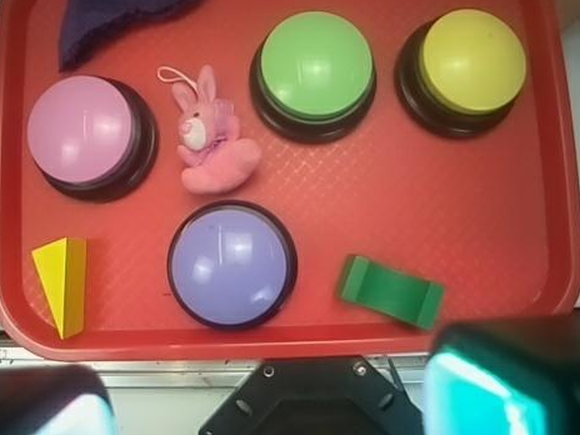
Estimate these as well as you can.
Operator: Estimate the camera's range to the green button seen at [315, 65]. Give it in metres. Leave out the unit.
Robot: 0.261
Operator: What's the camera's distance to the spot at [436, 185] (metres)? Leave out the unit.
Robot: 0.296
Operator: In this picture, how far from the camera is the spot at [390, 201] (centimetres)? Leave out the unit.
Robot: 29.2
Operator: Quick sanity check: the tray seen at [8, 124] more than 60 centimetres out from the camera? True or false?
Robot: false
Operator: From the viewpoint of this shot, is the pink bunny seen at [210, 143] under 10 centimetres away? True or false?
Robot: false
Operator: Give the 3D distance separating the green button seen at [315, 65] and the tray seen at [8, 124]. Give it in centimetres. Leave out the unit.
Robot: 21.4
